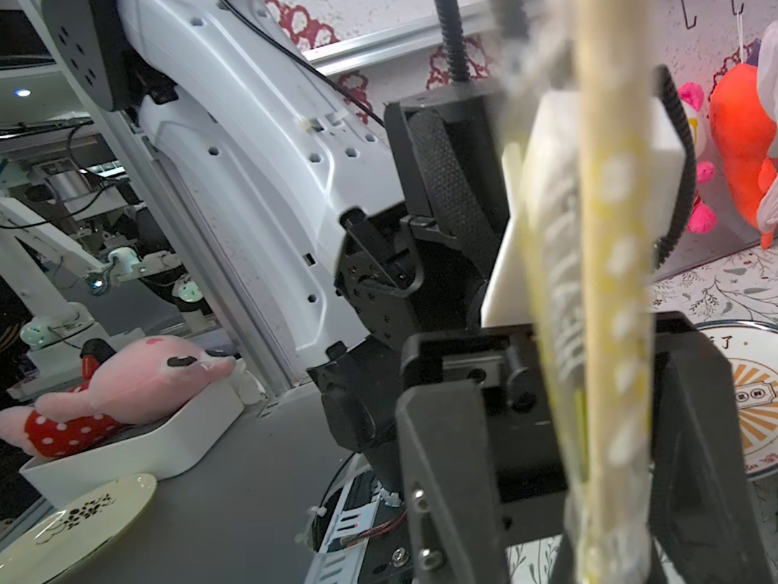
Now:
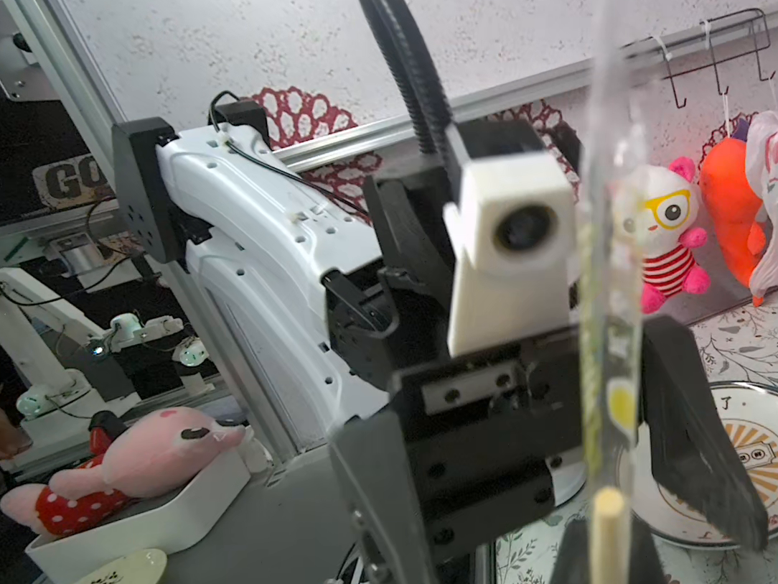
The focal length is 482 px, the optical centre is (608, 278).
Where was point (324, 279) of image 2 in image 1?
moved
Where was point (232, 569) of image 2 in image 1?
[220, 495]
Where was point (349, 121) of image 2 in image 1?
[332, 37]
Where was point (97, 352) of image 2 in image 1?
[97, 285]
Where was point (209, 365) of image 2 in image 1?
[204, 297]
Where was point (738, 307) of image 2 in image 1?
[745, 250]
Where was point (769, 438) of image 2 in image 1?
[771, 378]
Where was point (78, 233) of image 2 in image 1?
[61, 158]
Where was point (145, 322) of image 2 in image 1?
[142, 256]
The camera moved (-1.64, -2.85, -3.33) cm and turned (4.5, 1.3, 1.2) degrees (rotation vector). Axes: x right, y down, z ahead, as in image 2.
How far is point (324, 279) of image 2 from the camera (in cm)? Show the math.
Same point in image 1: it moved, so can't triangulate
Depth by eye ≈ 28.3 cm
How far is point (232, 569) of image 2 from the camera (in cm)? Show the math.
Same point in image 1: (220, 495)
Lens distortion: small, but non-square pixels can throw off triangulation
Depth by eye ≈ 52.1 cm
